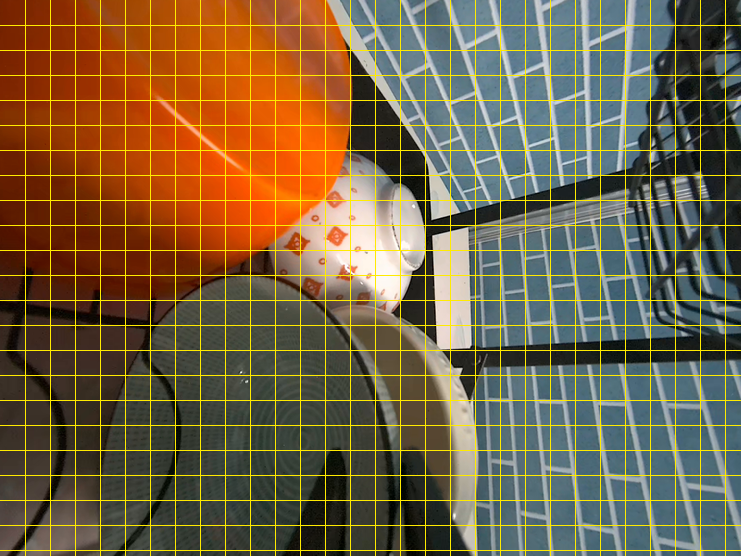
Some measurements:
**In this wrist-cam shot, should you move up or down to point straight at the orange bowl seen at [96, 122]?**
Up

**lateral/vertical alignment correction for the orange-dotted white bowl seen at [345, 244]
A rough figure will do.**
Left by 11 millimetres; up by 25 millimetres

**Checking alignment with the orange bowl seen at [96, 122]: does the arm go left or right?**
Left

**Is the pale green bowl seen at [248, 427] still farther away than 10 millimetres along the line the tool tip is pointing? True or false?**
True

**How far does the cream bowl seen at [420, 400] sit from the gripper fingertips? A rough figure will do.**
About 38 millimetres

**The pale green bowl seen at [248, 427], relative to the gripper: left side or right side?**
Left

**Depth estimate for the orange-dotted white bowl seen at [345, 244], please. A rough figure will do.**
About 171 millimetres

